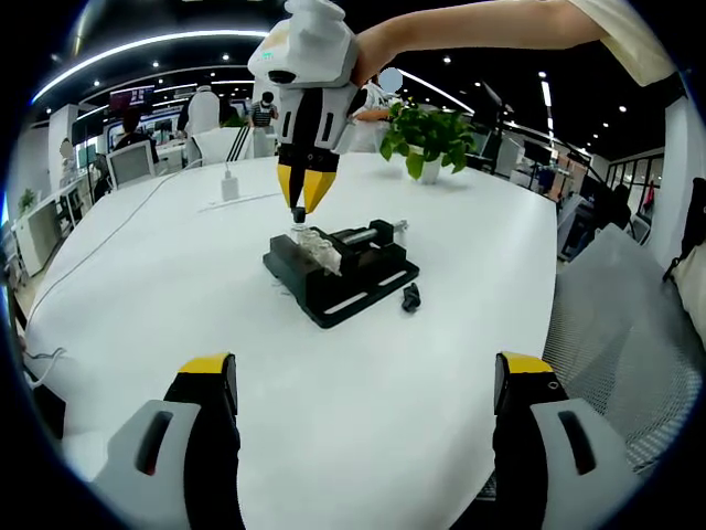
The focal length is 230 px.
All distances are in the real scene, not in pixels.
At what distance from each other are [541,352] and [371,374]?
0.192 metres

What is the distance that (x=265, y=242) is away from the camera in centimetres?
32.0

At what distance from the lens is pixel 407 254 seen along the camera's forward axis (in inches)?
13.21

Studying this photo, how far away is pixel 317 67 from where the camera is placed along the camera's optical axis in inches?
5.09

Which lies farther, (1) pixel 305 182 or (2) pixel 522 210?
(2) pixel 522 210

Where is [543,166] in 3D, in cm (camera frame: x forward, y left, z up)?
(361.5, -391.2, 194.1)

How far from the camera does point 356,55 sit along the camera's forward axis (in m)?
0.145

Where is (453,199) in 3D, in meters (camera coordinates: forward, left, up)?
(0.666, -0.285, 0.176)

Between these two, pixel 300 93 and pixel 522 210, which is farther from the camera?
pixel 522 210

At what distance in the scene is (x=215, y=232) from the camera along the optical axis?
330mm

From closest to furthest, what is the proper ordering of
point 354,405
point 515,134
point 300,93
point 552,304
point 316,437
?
point 316,437
point 354,405
point 300,93
point 552,304
point 515,134

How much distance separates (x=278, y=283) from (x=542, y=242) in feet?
2.021

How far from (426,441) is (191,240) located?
393 mm

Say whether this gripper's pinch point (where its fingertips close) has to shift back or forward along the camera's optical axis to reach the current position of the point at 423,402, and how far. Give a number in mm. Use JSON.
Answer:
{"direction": "forward", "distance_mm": 30}

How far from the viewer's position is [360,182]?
0.679 m

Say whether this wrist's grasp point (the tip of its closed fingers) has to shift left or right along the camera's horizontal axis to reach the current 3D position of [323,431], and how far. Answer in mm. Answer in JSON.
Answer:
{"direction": "left", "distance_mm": 28}

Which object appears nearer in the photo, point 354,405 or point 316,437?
point 316,437

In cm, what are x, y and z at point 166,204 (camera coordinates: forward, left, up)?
(42.1, 48.6, 12.9)

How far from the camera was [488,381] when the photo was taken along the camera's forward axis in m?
0.159

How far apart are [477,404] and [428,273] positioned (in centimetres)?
18.3

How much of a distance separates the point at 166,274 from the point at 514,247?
605 mm

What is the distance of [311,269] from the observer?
0.657 ft

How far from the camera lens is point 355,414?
0.439 feet

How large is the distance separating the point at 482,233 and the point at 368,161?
0.787 metres

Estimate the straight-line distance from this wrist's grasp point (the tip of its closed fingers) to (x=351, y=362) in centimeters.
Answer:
6.4

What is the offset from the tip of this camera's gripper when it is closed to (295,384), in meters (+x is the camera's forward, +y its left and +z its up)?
(0.032, 0.052, -0.035)

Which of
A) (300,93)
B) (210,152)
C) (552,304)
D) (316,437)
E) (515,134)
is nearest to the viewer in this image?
(316,437)
